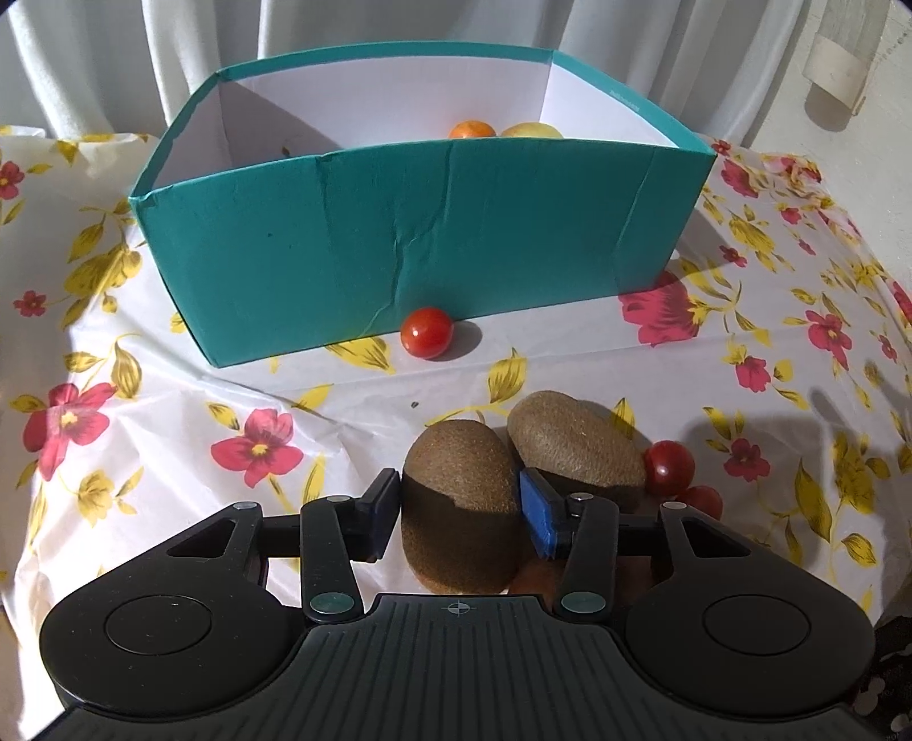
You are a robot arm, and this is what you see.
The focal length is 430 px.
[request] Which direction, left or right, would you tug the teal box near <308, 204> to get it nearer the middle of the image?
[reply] right
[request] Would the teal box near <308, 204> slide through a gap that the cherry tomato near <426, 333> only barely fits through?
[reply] no
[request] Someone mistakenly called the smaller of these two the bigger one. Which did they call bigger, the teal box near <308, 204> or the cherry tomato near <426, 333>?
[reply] the cherry tomato
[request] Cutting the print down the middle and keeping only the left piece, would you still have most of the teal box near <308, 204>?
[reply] yes
